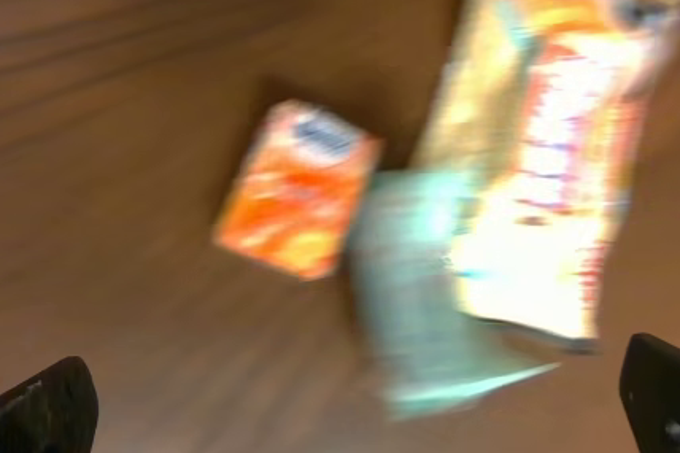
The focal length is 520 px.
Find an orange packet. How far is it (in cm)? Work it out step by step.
Location: (312, 158)
Edge pixels: (268, 265), (329, 113)
Size in pixels = √((329 - 268)² + (265 - 113)²) = 164 px
Physical size ≈ 7.9 cm
Distance = focal length · physical size / size in pixels = 520 · 7.9 / 164 = 25.0 cm
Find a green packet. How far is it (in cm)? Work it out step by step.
Location: (447, 358)
Edge pixels: (382, 174), (478, 397)
Size in pixels = √((478 - 382)² + (397 - 174)²) = 243 px
Physical size ≈ 13.3 cm
Distance = focal length · physical size / size in pixels = 520 · 13.3 / 243 = 28.5 cm
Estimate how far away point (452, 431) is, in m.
0.287
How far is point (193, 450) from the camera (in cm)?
25.1
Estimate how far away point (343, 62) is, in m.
0.279
